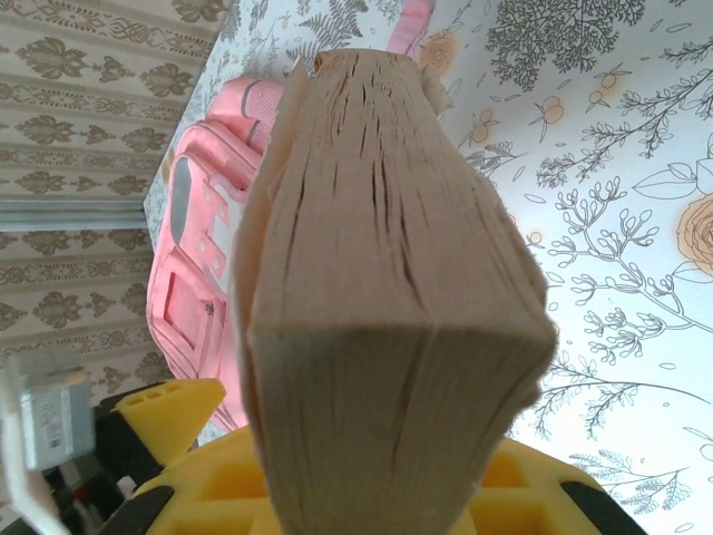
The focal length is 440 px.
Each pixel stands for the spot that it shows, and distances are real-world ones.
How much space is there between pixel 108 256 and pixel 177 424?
0.699m

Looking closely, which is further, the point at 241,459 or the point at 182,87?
the point at 182,87

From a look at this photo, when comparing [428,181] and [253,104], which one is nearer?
[428,181]

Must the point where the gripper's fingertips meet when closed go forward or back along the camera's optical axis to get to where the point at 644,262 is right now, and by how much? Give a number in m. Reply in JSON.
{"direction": "forward", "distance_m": 0.123}

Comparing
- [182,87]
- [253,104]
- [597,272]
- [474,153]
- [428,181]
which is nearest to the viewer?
[428,181]

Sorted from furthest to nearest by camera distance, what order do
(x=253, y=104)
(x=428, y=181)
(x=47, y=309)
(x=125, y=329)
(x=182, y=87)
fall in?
(x=125, y=329), (x=47, y=309), (x=182, y=87), (x=253, y=104), (x=428, y=181)

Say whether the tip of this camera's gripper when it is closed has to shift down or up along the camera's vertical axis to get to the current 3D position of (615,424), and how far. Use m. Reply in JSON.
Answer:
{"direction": "down", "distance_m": 0.049}

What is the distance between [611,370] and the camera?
0.761ft

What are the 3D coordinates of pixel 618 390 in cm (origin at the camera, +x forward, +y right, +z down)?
(23.0, 13.8, 6.6)

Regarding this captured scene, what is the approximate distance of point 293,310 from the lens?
42 millimetres

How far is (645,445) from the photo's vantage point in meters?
0.223

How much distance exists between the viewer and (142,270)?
0.874 meters

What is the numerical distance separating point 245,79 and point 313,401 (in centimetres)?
43.7

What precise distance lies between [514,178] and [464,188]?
22.2 centimetres

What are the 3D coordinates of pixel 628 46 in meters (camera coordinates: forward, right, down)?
(0.212, 0.133, -0.109)

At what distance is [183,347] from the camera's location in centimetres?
53.3

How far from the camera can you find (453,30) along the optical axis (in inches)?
11.26

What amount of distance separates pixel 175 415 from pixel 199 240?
9.96 inches

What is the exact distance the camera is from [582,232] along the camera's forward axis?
0.237 meters

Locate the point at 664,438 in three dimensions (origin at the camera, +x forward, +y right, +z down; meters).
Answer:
(0.216, 0.153, 0.086)

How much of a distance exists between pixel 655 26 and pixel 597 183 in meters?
0.075

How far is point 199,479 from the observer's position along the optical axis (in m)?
0.064

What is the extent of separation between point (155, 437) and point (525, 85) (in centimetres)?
30.5

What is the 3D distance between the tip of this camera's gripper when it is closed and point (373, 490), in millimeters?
47

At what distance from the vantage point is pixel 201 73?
0.635 m

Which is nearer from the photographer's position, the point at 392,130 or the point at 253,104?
the point at 392,130

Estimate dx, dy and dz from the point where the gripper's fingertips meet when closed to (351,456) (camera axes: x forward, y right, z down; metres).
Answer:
(-0.047, -0.002, -0.015)
